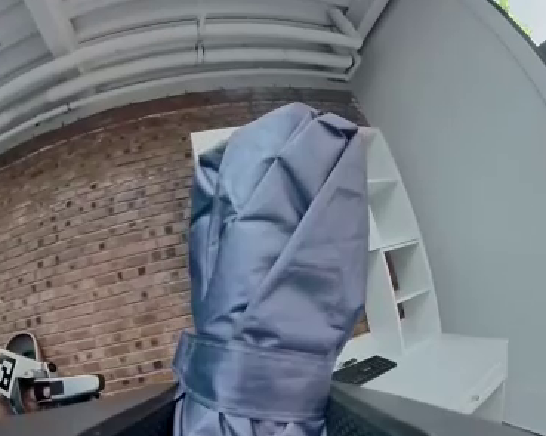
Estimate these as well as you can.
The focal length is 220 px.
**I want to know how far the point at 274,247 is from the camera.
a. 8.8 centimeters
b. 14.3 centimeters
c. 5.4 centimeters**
a

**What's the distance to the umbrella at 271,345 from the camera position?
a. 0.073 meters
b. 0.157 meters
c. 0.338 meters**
a

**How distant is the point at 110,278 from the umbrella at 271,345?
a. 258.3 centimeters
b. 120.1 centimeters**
b

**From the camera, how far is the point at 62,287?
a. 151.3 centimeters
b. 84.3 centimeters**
b

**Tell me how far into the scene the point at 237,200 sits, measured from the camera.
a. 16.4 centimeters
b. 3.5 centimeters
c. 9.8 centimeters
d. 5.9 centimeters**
c

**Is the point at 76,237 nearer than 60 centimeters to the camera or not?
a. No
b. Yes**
a

